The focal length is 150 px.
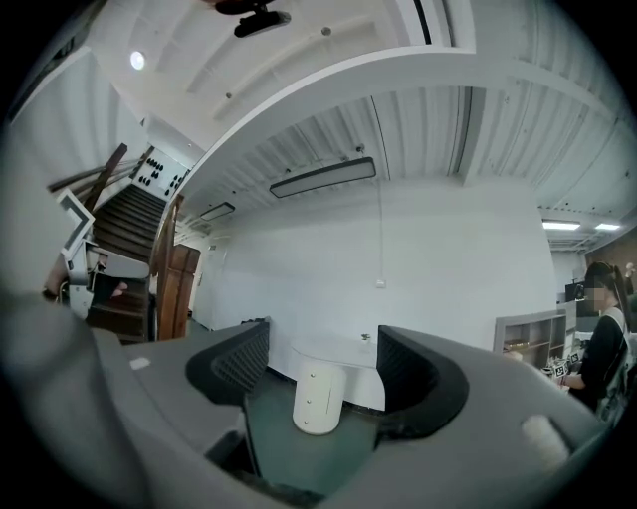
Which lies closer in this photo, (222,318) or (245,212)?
(222,318)

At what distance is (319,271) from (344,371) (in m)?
1.013

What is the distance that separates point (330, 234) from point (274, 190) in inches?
32.42

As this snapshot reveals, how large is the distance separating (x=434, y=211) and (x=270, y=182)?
2078 mm

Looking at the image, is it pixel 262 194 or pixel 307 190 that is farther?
pixel 262 194

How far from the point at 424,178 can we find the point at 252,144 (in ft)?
6.070

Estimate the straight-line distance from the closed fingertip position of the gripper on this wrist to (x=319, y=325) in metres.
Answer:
1.543

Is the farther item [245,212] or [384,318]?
[245,212]

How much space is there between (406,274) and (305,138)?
1627 mm

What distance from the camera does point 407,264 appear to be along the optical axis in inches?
50.66

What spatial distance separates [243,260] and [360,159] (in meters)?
2.295

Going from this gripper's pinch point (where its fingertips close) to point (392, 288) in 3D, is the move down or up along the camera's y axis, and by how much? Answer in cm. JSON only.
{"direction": "down", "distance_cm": 27.9}

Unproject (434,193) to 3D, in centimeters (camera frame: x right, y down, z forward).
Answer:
(121.8, -64.8, 134.3)

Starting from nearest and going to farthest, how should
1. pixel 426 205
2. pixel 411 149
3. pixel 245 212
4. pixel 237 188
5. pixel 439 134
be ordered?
pixel 439 134 < pixel 411 149 < pixel 426 205 < pixel 237 188 < pixel 245 212

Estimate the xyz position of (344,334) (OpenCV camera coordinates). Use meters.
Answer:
(0.218, 0.793, 1.338)

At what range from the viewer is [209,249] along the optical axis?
10.362ft

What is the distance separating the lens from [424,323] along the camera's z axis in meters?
1.067

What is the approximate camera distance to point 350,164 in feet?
3.706

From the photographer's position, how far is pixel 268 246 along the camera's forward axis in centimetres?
219.7

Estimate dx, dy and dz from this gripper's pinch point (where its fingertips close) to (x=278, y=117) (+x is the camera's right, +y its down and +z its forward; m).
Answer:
(-0.322, -1.060, 0.760)

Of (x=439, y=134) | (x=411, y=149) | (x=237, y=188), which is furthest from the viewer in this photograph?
(x=237, y=188)

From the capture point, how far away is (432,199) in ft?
4.385

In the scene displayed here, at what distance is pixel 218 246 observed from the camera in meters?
3.003

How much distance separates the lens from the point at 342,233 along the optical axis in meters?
1.696

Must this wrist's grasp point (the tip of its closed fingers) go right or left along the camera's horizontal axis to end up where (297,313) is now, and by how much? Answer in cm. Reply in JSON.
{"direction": "left", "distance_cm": 28.4}

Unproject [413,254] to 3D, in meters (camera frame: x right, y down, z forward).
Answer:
(0.861, 0.020, 1.289)

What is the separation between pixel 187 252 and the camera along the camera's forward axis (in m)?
0.695
